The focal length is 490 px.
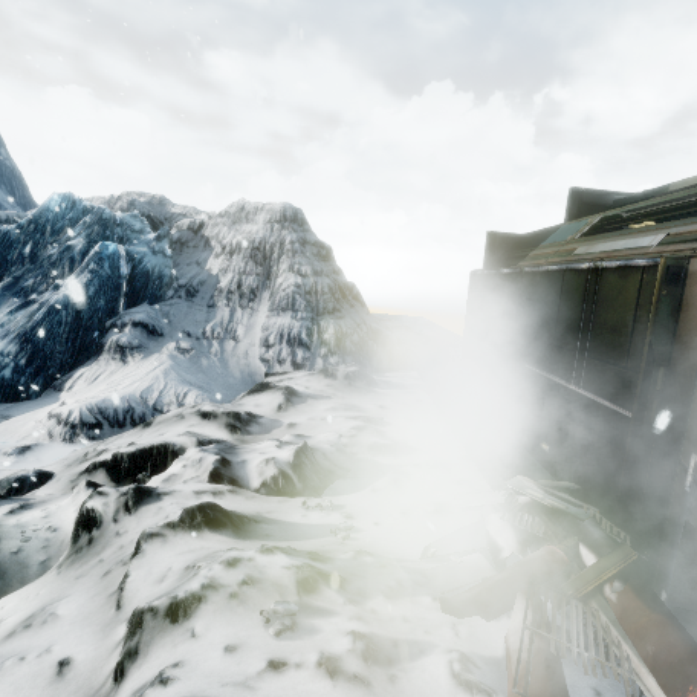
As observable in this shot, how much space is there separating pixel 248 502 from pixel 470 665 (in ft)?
10.9

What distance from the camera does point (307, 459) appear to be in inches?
249

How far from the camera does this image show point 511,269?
8288 millimetres

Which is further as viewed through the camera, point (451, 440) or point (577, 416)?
point (451, 440)

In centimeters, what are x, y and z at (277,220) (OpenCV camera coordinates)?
(-217, -400, 1625)

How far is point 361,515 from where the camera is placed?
5434 millimetres

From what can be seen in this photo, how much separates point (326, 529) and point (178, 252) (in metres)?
14.5

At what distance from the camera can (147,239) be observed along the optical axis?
54.3 ft

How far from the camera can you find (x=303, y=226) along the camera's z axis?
16446 millimetres

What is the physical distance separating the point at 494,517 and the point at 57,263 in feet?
48.2

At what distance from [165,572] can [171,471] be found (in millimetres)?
2389

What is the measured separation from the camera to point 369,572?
4006mm

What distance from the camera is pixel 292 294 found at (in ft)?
47.6

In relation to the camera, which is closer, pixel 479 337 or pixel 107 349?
pixel 479 337

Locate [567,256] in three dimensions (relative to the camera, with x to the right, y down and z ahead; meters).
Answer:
(3.23, -1.35, 6.99)

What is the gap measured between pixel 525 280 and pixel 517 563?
15.8 feet

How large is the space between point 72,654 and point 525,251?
356 inches

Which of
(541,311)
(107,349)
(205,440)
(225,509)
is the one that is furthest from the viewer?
(107,349)

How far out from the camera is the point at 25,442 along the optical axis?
31.4 ft

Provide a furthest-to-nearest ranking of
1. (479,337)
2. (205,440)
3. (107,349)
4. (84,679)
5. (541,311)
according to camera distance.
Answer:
(107,349)
(479,337)
(205,440)
(541,311)
(84,679)

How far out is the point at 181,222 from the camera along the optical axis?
18426 mm

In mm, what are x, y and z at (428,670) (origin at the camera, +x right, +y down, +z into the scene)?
(513, 2047, 2927)

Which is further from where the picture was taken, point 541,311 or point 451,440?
point 451,440
